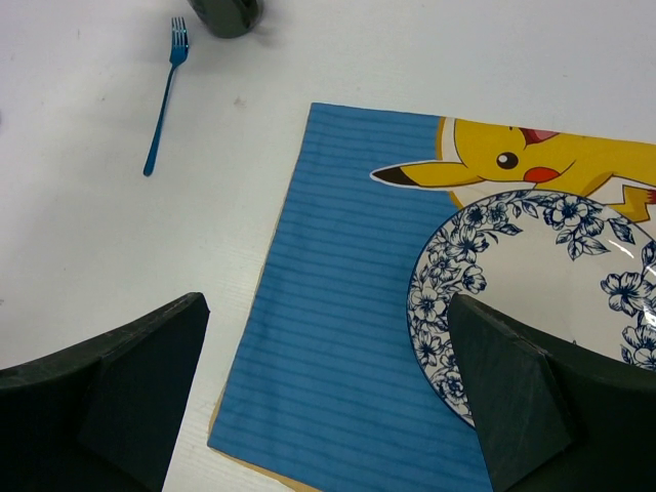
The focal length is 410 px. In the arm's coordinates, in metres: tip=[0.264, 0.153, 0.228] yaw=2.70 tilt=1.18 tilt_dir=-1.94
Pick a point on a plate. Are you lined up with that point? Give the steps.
Plate: at (551, 258)
Where the gripper would land if lowered vertically: (374, 346)
Offset right in the image ≈ 0.157 m
Offset up in the image ≈ 0.070 m
Image right, in the arm's axes = (cos(yaw), sin(yaw)) = (cos(2.70), sin(2.70)) = (-0.904, 0.427)
Image up, in the arm's axes = (-sin(yaw), cos(yaw)) = (-0.427, -0.904)
Move = offset right × image right + offset up × image up = 0.157 × (-0.904, 0.427) + 0.070 × (-0.427, -0.904) = (-0.172, 0.004) m
Goal = tip + move = (0.264, 0.153) + (-0.172, 0.004) = (0.092, 0.157) m
Distance to move = √((-0.172)² + 0.004²) = 0.172 m
Lined up (within 0.02 m)? 0.172 ≥ 0.02, so no
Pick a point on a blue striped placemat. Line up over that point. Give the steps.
Blue striped placemat: at (331, 405)
Where the gripper would land if lowered vertically: (374, 346)
Offset right in the image ≈ -0.039 m
Offset up in the image ≈ -0.049 m
Image right, in the arm's axes = (cos(yaw), sin(yaw)) = (cos(2.70), sin(2.70)) = (-0.904, 0.427)
Image up, in the arm's axes = (-sin(yaw), cos(yaw)) = (-0.427, -0.904)
Move = offset right × image right + offset up × image up = -0.039 × (-0.904, 0.427) + (-0.049) × (-0.427, -0.904) = (0.056, 0.028) m
Goal = tip + move = (0.264, 0.153) + (0.056, 0.028) = (0.320, 0.181) m
Distance to move = √(0.056² + 0.028²) = 0.063 m
Lined up to begin with (within 0.02 m)? 0.063 ≥ 0.02, so no
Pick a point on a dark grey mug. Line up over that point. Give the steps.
Dark grey mug: at (229, 17)
Where the gripper would land if lowered vertically: (374, 346)
Offset right in the image ≈ -0.151 m
Offset up in the image ≈ 0.376 m
Image right, in the arm's axes = (cos(yaw), sin(yaw)) = (cos(2.70), sin(2.70)) = (-0.904, 0.427)
Image up, in the arm's axes = (-sin(yaw), cos(yaw)) = (-0.427, -0.904)
Move = offset right × image right + offset up × image up = -0.151 × (-0.904, 0.427) + 0.376 × (-0.427, -0.904) = (-0.024, -0.404) m
Goal = tip + move = (0.264, 0.153) + (-0.024, -0.404) = (0.240, -0.251) m
Distance to move = √((-0.024)² + (-0.404)²) = 0.405 m
Lined up to begin with (within 0.02 m)? 0.405 ≥ 0.02, so no
